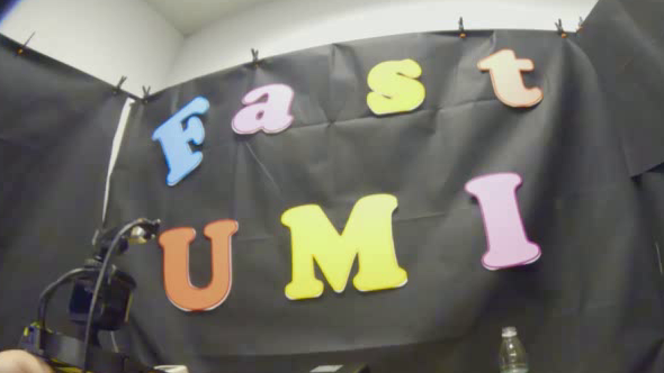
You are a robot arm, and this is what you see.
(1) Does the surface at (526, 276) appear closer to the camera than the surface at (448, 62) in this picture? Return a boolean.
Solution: true
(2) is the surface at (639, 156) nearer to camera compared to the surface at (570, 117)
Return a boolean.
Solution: true
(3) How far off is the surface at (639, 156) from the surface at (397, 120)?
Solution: 0.777 metres
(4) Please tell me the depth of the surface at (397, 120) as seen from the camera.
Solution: 1.178 metres
